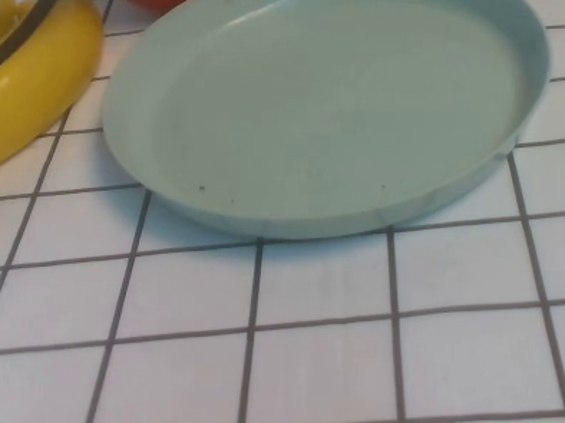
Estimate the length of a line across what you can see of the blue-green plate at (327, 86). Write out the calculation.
Physical size ≈ 19.2 cm
Edges: (103, 132), (549, 62)
Size in the image = √((549 − 103)² + (132 − 62)²) = 451 px
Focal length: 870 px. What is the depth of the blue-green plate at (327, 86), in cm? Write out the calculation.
Distance = focal length × physical size ÷ size in the image = 870 × 19.2 ÷ 451 = 37.0 cm
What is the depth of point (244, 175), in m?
0.361
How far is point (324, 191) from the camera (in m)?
0.348
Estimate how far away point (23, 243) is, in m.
0.355
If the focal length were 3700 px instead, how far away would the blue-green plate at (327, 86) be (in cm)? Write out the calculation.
Distance = focal length × physical size ÷ size in the image = 3700 × 19.2 ÷ 451 = 157.5 cm
